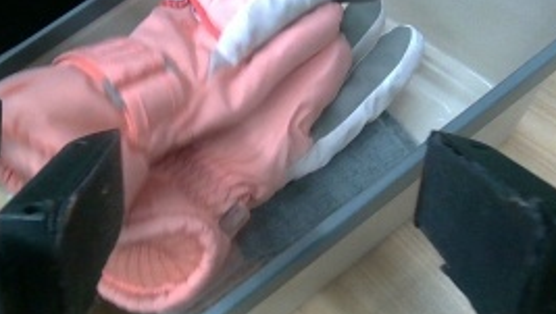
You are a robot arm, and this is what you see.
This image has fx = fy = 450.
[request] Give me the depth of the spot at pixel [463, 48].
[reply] 27.3 centimeters
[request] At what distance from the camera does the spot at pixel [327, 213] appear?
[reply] 24.7 centimeters
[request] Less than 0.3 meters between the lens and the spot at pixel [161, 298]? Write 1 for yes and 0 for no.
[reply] 1
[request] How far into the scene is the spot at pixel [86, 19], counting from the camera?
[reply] 24.8 centimeters
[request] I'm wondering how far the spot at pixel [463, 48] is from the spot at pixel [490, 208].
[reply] 21.6 centimeters
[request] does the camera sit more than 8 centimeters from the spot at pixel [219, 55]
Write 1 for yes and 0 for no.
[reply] 1
